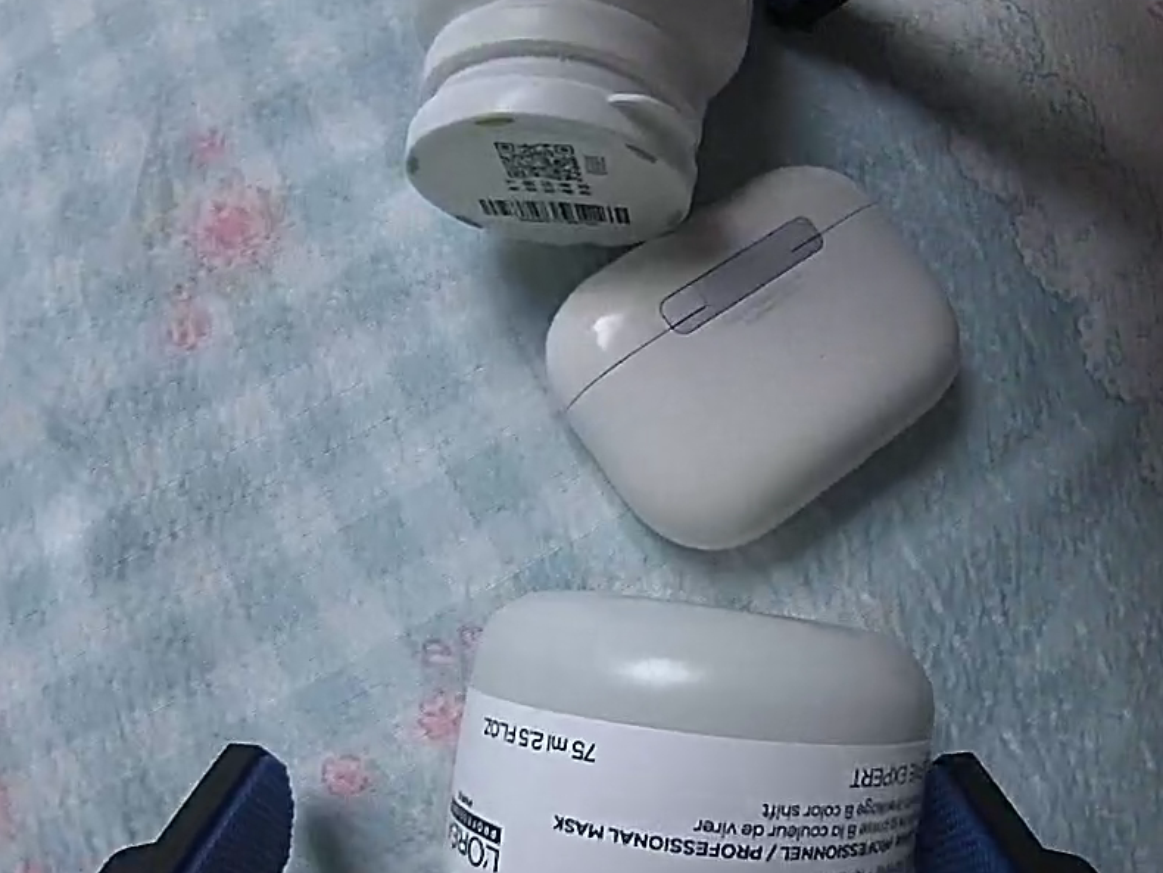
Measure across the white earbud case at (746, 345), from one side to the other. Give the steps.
Physical span ≈ 4.1 cm
Edge pixels: (669, 234), (840, 479)
Span in the image = √((840 − 669)² + (479 − 234)²) = 299 px
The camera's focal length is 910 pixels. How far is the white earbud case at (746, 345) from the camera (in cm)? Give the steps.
Distance from the camera = focal length × physical span / span in the image = 910 × 4.1 / 299 = 12.5 cm
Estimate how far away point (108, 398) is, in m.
0.12
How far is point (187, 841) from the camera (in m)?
0.09
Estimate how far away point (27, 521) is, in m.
0.12
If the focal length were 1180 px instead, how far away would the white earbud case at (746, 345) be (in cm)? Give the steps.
Distance from the camera = focal length × physical span / span in the image = 1180 × 4.1 / 299 = 16.2 cm
